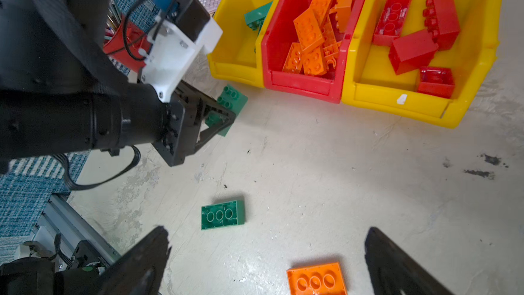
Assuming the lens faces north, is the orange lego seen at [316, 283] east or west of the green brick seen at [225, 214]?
east
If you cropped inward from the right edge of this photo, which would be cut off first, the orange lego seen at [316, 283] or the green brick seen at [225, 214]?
the orange lego
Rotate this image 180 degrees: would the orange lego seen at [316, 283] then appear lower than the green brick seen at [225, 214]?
no
